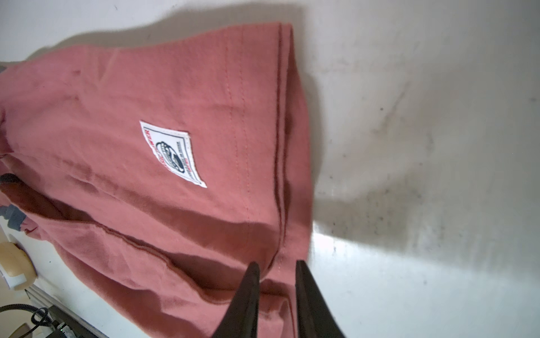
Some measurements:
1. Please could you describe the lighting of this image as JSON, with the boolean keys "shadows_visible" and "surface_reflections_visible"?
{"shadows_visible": true, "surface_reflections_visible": true}
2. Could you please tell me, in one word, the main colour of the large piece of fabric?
Red
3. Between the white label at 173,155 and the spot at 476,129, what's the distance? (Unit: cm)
14.6cm
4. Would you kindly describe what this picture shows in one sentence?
A reddish garment or cloth with a small printed patch lies on a pale, smooth surface, with the dark tips of a gripper at the bottom edge of the view.
